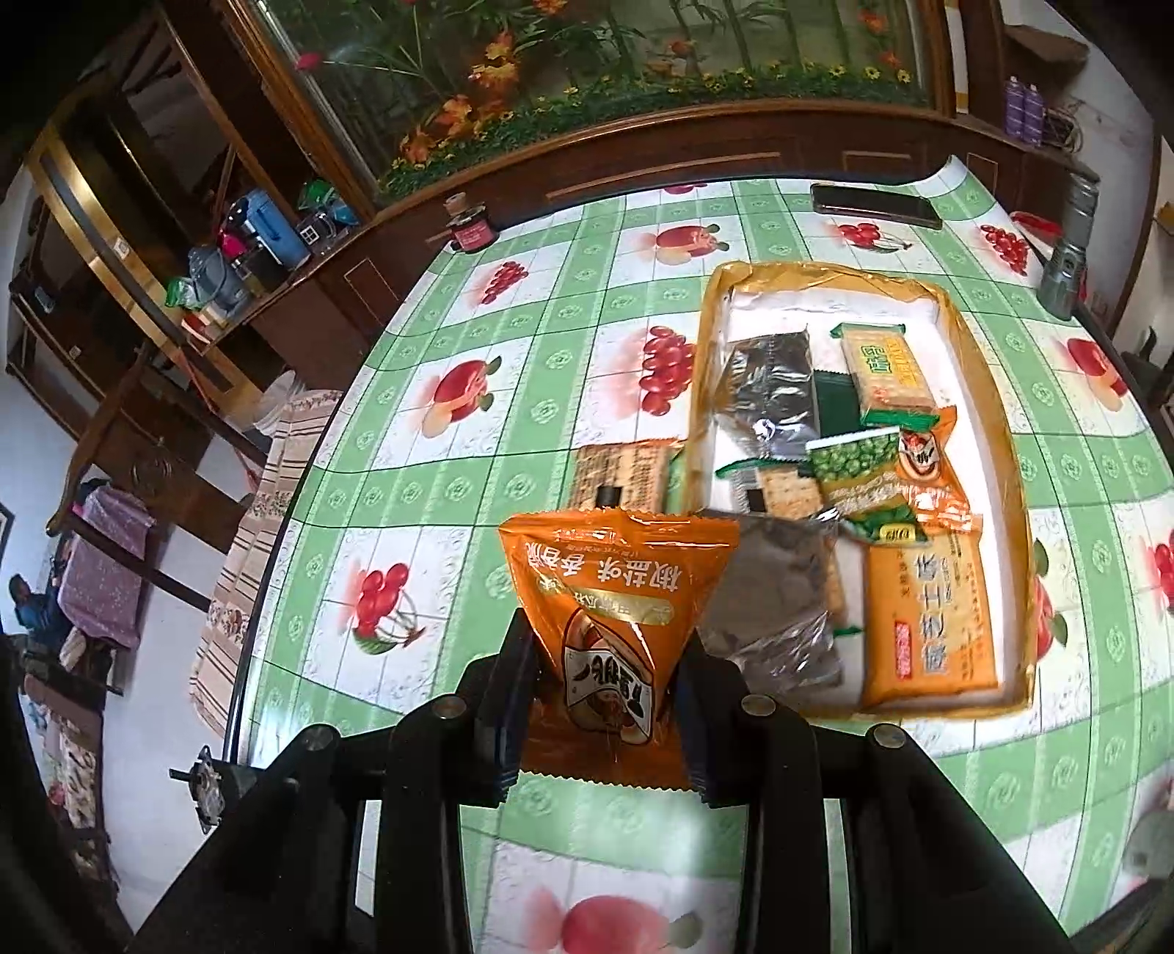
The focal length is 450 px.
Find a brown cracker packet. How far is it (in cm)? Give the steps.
Position in the image: (624, 473)
Opposite edges: (573, 472), (668, 476)
Apparent size = √((668 - 573)² + (476 - 472)²) = 95 px
Physical size ≈ 5.9 cm
Depth = focal length × physical size / apparent size = 450 × 5.9 / 95 = 27.9 cm
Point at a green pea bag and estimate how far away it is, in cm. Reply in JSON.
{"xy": [863, 466], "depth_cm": 19.9}
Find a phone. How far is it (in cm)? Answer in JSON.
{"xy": [872, 205], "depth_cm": 36.0}
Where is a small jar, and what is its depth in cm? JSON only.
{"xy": [469, 227], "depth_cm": 52.2}
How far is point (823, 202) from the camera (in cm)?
37.9
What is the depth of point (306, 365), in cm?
138.4
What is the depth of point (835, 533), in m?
0.200
